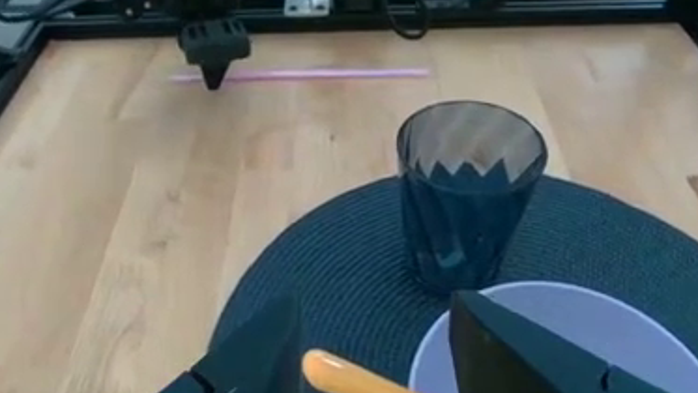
### I'd like the distance from the camera to pixel [25, 223].
482 millimeters.

### For this image, determine the depth of pixel [219, 229].
476 millimeters.

### Range to pixel [610, 354]?
340 millimeters.

### Can you tell me whether pixel [55, 375] or pixel [47, 92] is closer to the camera?
Pixel [55, 375].

